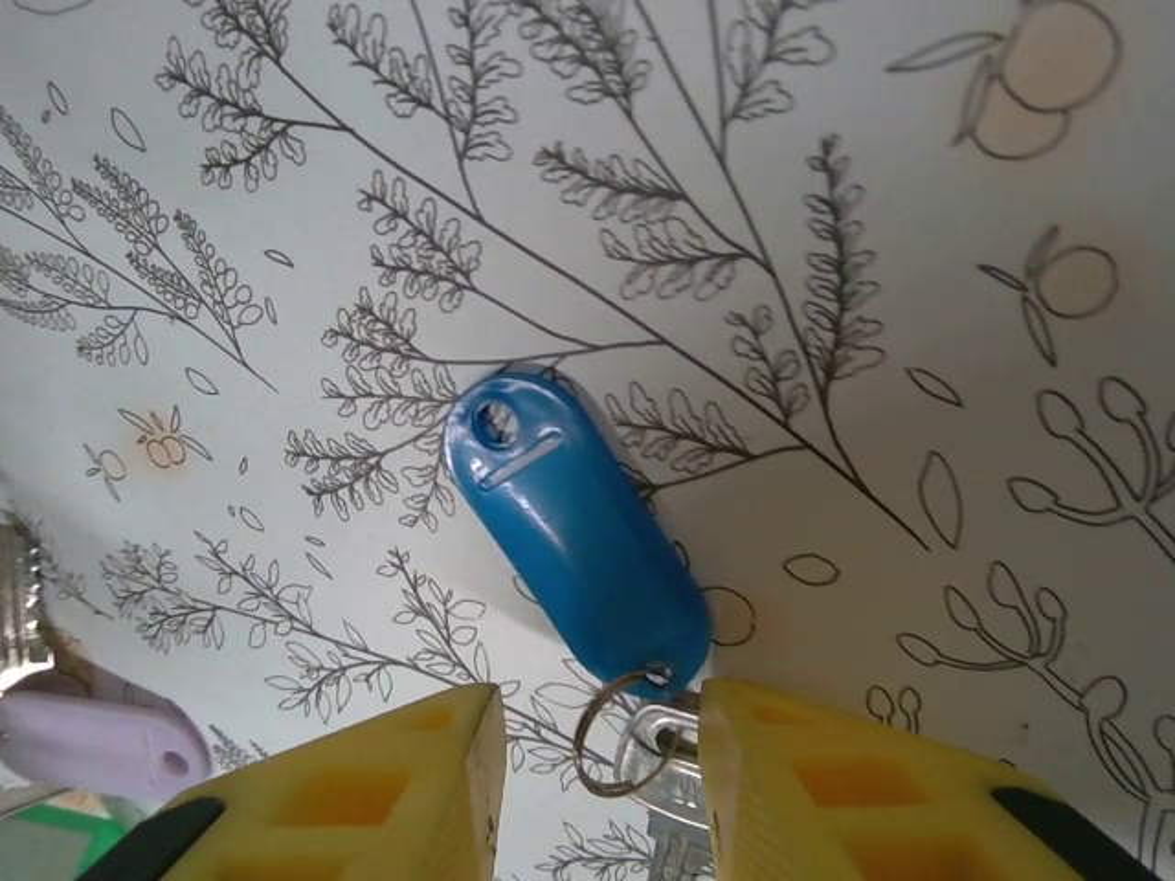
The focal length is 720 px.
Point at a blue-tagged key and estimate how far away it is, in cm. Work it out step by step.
Position in the image: (579, 542)
Edge pixels: (477, 384), (685, 686)
Size in pixels = sqrt((685 - 477)^2 + (686 - 384)^2) = 367 px
Physical size ≈ 4.9 cm
Depth = focal length * physical size / size in pixels = 720 * 4.9 / 367 = 9.6 cm
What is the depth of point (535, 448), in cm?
9.4
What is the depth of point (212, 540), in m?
0.124
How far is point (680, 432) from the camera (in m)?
0.088
